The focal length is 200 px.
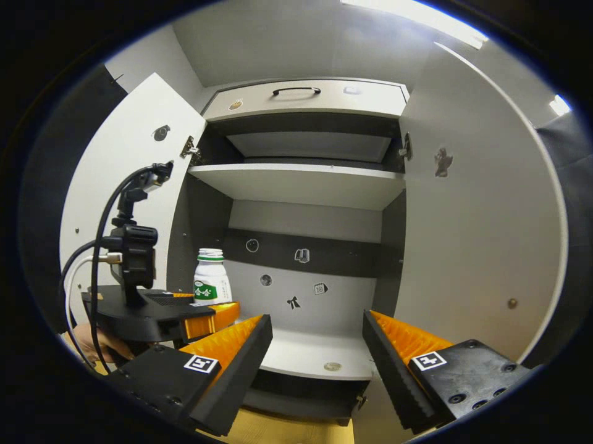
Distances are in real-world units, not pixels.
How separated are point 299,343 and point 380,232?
42.5cm

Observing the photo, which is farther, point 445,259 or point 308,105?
point 308,105

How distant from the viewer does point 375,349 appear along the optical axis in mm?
94

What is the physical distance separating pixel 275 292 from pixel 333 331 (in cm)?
22.7

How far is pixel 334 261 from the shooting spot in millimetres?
544

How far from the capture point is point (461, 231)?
13.9 cm

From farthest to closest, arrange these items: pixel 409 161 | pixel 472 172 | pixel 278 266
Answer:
pixel 278 266, pixel 409 161, pixel 472 172

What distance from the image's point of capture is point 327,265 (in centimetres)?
54.6

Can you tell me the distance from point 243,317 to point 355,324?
0.354 meters

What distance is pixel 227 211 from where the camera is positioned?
0.619 metres

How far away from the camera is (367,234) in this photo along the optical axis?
545mm

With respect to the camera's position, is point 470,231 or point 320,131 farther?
point 320,131

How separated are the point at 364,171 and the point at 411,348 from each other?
0.338 meters

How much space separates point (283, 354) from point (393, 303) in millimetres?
280

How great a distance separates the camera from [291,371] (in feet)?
0.911

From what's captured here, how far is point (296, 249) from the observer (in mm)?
571

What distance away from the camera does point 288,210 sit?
0.600 m

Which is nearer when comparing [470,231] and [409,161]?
[470,231]

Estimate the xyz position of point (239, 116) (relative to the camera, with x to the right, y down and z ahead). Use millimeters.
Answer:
(-145, -293, 400)

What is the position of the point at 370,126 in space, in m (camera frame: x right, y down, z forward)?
(0.167, -0.256, 0.384)

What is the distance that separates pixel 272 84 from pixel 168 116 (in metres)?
0.287

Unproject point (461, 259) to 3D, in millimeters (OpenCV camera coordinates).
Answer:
(155, 40, 133)

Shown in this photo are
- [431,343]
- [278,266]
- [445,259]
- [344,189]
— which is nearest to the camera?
[431,343]
